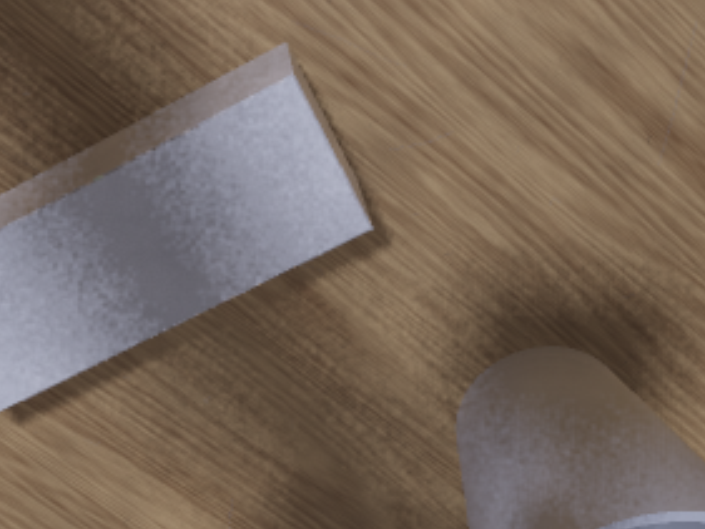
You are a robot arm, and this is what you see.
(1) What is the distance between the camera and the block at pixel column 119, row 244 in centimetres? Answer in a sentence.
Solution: It's about 28.9 cm away.
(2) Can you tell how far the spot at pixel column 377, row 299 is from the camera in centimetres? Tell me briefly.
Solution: Approximately 35.4 cm.
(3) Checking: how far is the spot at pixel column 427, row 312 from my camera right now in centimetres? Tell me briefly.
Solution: Looks like 35.8 cm.
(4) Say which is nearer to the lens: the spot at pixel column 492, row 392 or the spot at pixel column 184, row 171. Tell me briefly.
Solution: Closer: the spot at pixel column 184, row 171
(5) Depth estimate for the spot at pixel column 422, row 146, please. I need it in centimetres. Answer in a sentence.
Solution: It's about 33.6 cm away.
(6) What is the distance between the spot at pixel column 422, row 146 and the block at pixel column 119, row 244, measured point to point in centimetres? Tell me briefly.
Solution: Around 10.3 cm, point to point.
